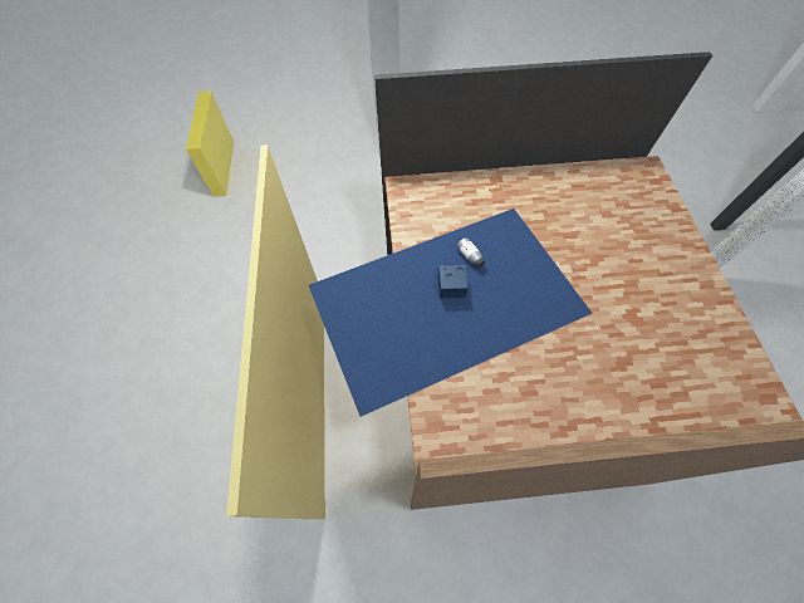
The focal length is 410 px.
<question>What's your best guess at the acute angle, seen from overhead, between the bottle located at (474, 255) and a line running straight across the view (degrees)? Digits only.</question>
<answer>58</answer>
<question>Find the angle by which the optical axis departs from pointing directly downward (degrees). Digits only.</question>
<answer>28</answer>
